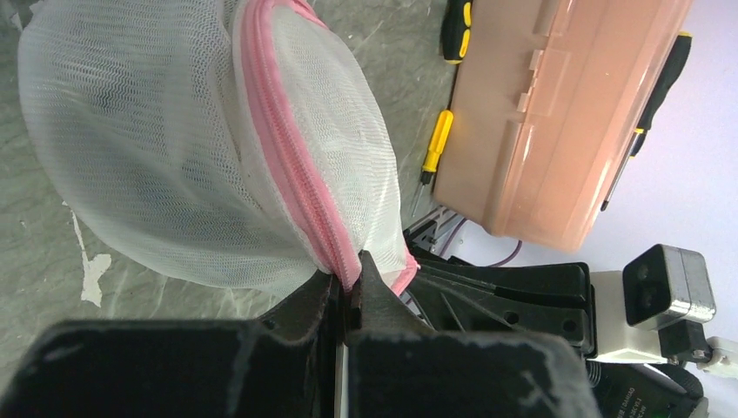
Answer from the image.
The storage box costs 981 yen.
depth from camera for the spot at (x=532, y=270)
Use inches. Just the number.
9.8
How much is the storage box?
981 yen
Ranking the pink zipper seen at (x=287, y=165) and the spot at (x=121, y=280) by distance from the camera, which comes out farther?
spot at (x=121, y=280)
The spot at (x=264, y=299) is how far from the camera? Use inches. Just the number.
13.2
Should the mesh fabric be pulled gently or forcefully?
Gently
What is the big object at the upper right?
A translucent orange plastic box
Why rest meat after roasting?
Resting lets the juices settle so the meat stays moist when cut.
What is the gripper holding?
It is holding a white mesh bag with pink trim.
